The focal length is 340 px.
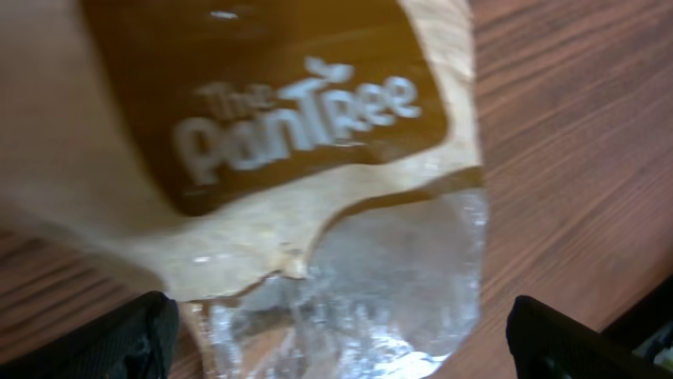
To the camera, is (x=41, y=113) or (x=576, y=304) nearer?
(x=41, y=113)

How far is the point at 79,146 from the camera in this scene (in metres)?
0.067

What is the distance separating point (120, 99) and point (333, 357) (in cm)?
12.0

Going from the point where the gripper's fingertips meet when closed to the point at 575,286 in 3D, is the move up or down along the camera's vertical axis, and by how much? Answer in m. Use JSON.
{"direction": "down", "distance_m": 0.049}

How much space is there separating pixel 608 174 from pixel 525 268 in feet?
0.289

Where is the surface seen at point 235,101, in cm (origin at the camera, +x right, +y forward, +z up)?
(-2.1, 7.1, 1.9)

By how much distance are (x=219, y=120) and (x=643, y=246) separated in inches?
15.67

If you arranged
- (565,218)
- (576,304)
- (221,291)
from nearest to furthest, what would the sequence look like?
(221,291) < (565,218) < (576,304)

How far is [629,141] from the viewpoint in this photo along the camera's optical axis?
232mm

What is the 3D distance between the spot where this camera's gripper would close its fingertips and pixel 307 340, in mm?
49

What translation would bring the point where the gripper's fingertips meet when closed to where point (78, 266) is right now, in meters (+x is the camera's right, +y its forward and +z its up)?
(-0.088, 0.021, 0.007)

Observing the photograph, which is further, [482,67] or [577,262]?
[577,262]

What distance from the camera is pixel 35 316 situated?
0.117 meters

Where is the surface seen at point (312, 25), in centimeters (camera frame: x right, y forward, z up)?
(-0.6, 7.5, 3.6)

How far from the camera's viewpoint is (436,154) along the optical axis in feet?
0.281

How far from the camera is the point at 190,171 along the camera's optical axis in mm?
73

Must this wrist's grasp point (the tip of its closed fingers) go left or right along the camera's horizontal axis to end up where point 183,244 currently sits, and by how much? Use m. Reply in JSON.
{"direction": "left", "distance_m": 0.039}

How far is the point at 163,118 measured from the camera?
0.069 metres

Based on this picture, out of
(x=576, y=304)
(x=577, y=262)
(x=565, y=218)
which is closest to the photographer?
(x=565, y=218)

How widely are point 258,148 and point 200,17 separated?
0.095ft

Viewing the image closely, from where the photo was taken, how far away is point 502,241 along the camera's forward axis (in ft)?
0.711

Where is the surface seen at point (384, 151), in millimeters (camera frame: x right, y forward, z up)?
(11, 82, 9)

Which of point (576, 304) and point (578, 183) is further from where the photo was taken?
point (576, 304)

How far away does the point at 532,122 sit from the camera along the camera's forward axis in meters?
0.184

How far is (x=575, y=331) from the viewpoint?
7.1cm
